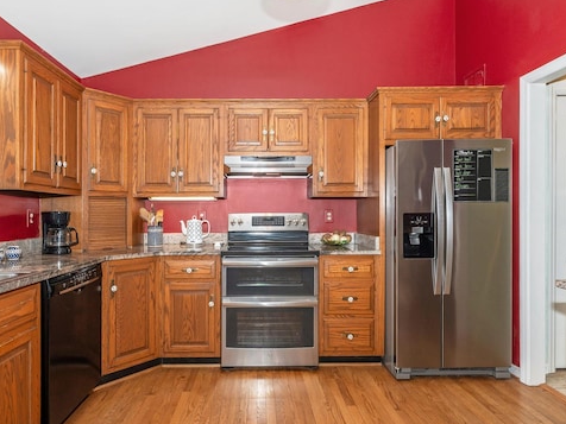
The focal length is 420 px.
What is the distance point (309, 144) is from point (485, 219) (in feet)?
4.95

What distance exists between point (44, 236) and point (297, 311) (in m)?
2.05

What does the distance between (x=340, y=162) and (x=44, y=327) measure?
8.17 feet

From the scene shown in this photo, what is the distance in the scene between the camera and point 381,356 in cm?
336

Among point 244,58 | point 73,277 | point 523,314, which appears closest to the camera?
point 73,277

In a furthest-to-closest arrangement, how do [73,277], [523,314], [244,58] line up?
[244,58] → [523,314] → [73,277]

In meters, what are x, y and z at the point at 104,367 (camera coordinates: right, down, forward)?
(-1.26, 1.09, 2.95)

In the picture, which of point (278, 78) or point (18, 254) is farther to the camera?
point (278, 78)

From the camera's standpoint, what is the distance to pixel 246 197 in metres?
4.00

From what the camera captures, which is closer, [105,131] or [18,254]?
[18,254]

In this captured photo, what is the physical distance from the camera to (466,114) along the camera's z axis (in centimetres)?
331

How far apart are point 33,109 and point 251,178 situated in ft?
6.14

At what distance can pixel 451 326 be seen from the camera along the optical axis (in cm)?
305

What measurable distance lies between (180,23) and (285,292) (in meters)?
2.34

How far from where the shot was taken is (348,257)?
11.0ft

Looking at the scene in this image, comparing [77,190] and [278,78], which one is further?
[278,78]

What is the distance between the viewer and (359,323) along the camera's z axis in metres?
3.34

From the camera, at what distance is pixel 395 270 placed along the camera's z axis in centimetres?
311

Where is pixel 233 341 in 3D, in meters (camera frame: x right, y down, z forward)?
(-0.38, 1.01, 3.26)

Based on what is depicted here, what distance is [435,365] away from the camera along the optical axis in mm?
3047

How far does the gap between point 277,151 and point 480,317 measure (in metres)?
2.05

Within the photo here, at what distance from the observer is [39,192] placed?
120 inches

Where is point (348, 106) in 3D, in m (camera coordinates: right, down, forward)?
(0.56, -0.90, 3.64)
